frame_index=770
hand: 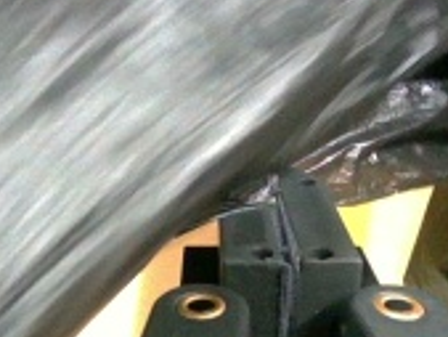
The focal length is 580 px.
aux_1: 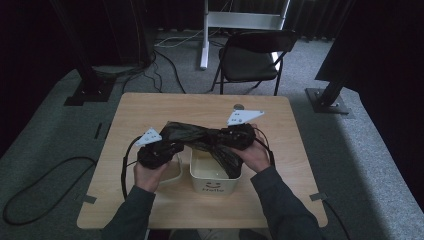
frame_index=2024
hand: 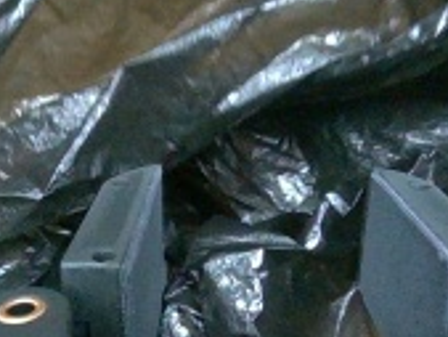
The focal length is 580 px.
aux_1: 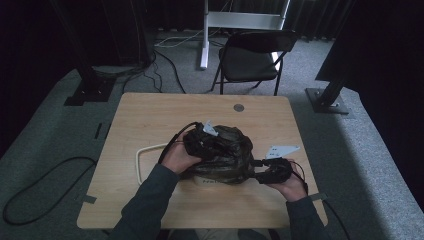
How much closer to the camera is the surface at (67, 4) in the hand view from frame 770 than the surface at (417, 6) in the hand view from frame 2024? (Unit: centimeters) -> 3.8 cm
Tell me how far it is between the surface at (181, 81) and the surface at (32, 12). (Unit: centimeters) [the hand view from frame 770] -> around 1.9 cm
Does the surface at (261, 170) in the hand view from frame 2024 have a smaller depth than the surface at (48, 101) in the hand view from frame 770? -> no
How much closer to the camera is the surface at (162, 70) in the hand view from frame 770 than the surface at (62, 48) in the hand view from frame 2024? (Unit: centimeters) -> 2.9 cm
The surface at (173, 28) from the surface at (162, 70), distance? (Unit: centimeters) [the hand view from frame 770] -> around 0.6 cm
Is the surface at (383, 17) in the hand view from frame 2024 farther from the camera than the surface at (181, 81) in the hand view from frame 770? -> yes
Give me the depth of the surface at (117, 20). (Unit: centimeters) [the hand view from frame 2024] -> around 10.2 cm
